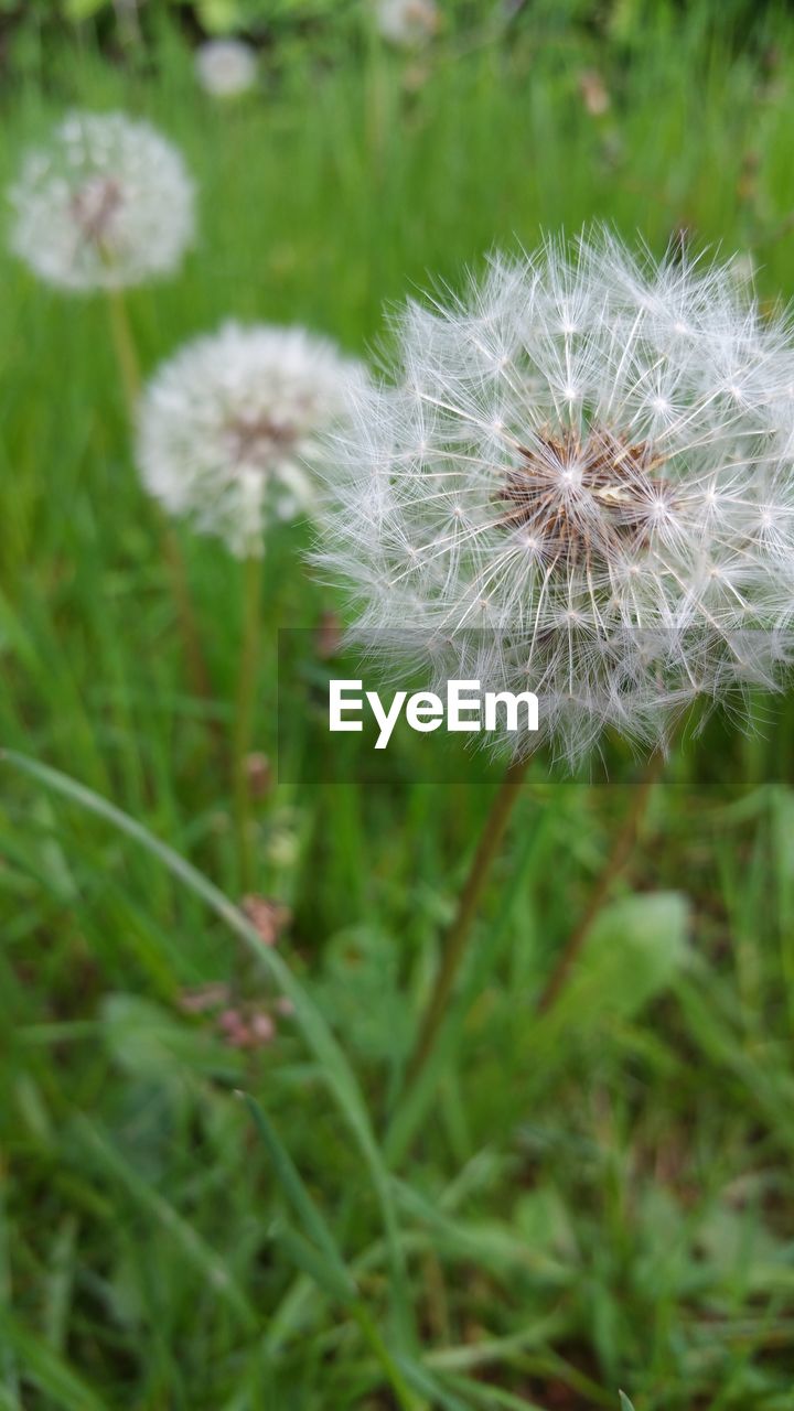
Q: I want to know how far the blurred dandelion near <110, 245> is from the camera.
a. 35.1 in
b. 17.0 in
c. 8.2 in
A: b
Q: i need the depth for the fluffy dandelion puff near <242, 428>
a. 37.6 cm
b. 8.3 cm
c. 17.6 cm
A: a
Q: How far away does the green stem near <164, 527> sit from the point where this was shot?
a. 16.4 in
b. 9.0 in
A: a
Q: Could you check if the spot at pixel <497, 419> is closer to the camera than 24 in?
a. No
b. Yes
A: b
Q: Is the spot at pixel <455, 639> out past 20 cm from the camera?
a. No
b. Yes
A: b
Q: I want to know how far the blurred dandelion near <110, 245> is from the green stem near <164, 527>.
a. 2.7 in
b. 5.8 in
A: a
